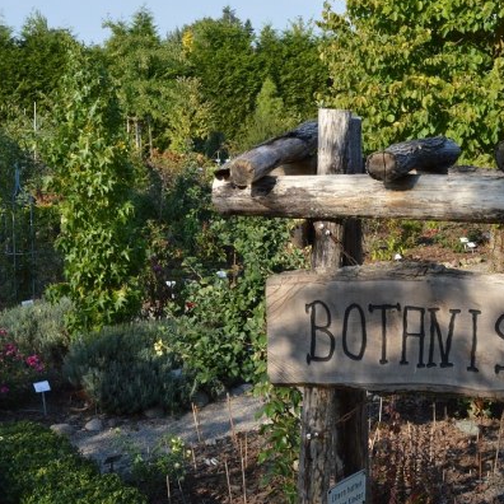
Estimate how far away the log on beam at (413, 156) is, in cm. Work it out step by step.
Opposite edges: (365, 168), (461, 149)
Real size ≈ 35.2 cm
Apparent size = √((461 - 365)² + (168 - 149)²) = 98 px
Focal length ≈ 940 px
Depth = focal length · real size / apparent size = 940 · 35.2 / 98 = 337.6 cm
